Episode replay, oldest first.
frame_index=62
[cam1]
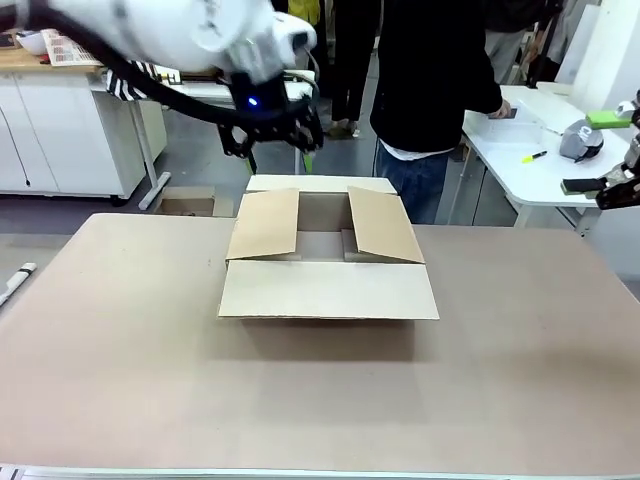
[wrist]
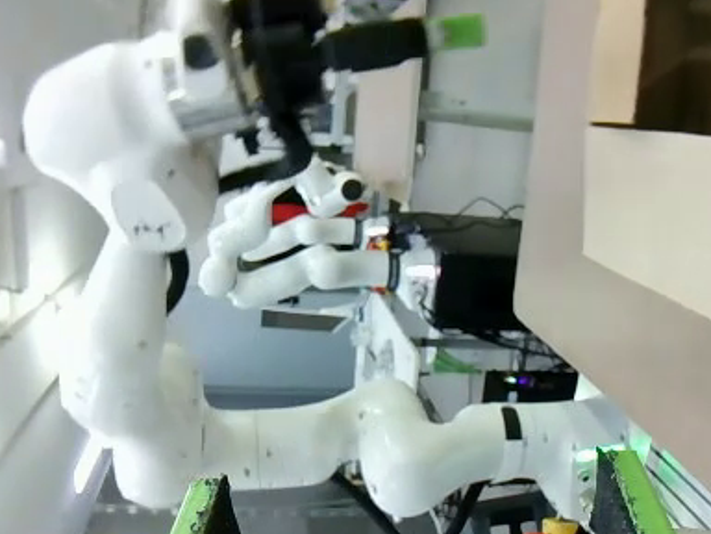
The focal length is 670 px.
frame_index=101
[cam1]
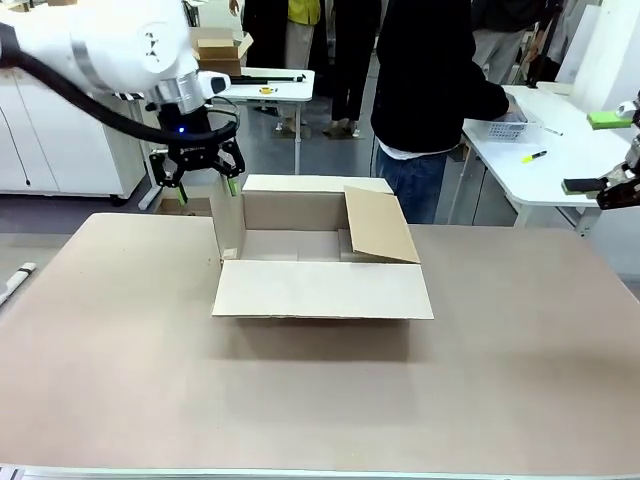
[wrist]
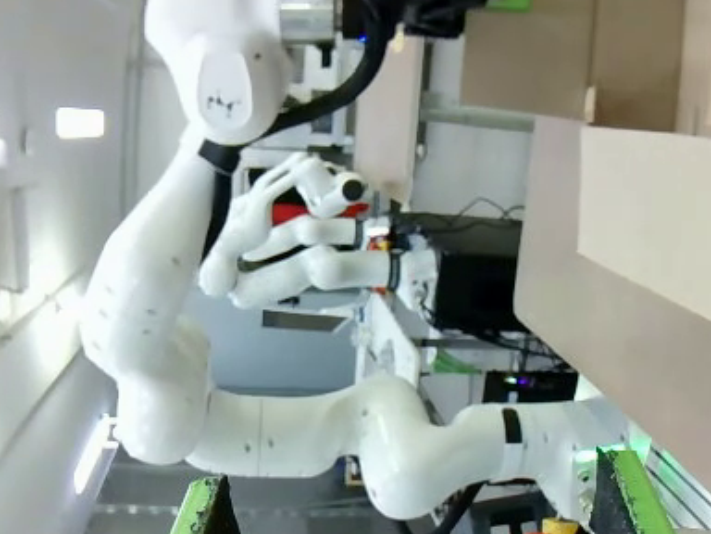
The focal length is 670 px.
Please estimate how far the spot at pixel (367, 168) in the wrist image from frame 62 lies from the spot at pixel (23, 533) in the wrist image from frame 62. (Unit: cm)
260 cm
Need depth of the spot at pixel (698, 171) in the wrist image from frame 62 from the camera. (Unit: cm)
42 cm
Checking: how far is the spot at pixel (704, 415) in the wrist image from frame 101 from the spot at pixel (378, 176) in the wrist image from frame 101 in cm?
173 cm
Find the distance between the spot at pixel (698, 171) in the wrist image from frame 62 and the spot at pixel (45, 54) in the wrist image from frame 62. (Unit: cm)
364 cm
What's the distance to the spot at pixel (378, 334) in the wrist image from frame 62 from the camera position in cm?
228 cm
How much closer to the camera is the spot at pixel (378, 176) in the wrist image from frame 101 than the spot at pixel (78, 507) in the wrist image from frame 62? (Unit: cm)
166 cm
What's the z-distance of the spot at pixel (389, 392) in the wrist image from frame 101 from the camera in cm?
91 cm
